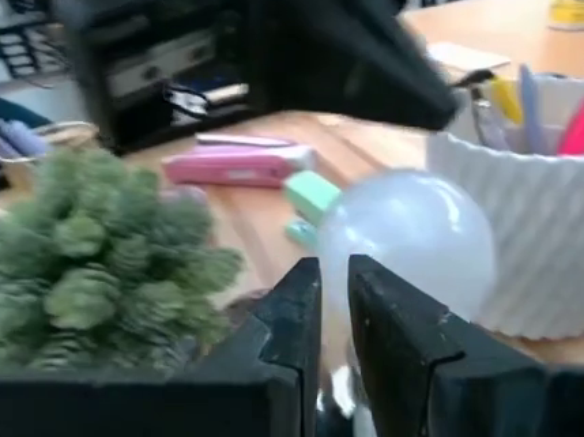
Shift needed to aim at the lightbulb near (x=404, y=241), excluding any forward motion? 21mm to the right, then 1mm up
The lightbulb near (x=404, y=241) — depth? ~130mm
